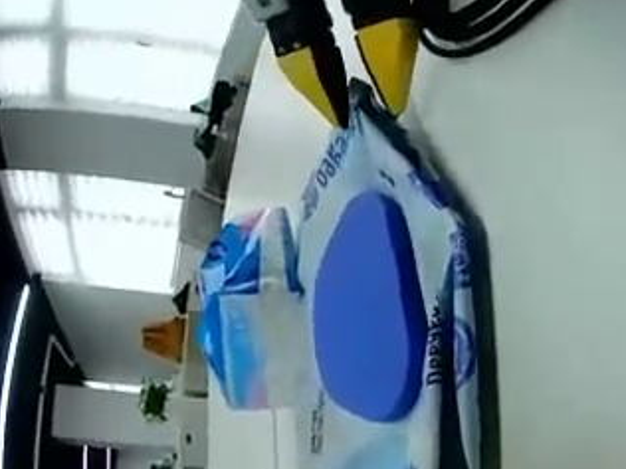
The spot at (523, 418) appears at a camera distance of 0.101 m.
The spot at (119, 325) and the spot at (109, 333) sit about 0.264 m from each other.
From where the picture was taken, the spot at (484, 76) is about 0.160 m away.
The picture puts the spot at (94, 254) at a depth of 4.313 m.
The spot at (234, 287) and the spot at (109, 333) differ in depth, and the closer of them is the spot at (234, 287).
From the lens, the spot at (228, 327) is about 0.270 m away.
